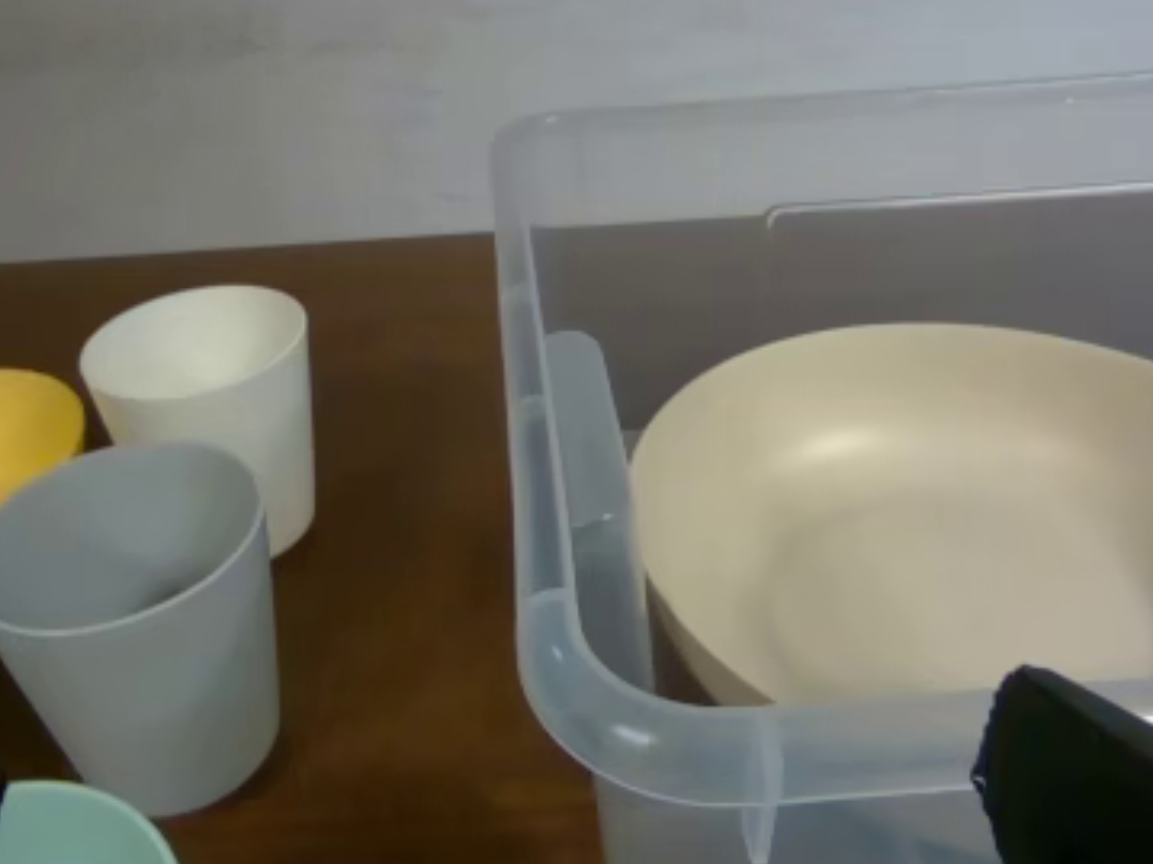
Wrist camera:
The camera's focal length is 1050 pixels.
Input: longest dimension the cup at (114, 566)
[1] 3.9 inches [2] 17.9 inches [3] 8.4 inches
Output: 1
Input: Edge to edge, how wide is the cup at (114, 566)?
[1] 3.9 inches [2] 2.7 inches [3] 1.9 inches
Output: 2
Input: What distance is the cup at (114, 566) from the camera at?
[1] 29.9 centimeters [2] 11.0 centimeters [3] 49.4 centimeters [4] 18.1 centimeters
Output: 1
